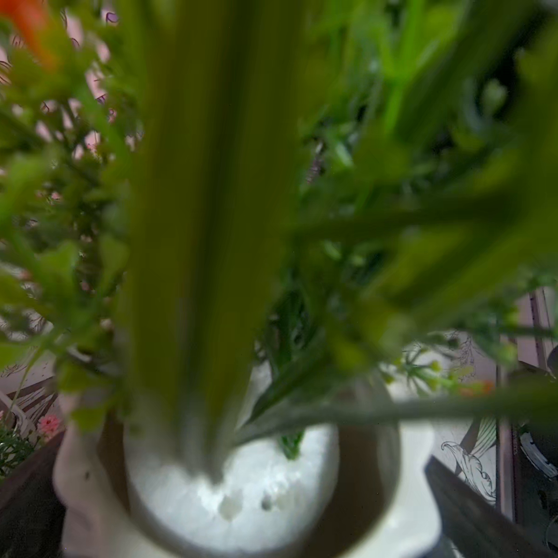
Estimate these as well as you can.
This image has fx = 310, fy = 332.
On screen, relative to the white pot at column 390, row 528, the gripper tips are higher.
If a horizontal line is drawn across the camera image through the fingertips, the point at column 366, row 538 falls below it.
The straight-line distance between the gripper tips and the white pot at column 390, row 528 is 1.8 in.
